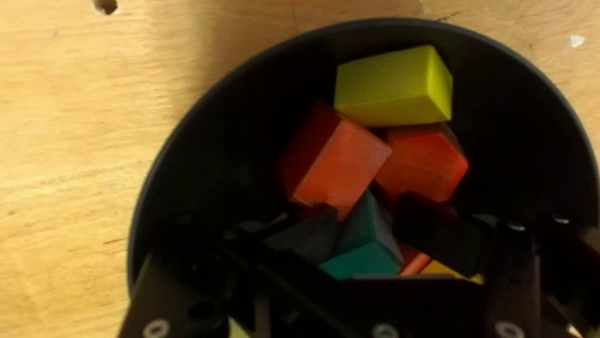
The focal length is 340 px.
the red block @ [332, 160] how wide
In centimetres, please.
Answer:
4.0 centimeters
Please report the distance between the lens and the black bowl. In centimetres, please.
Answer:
13.5 centimeters
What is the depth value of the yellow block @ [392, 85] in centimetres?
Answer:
11.9 centimeters
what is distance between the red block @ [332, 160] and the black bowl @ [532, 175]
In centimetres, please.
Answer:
7.8 centimeters
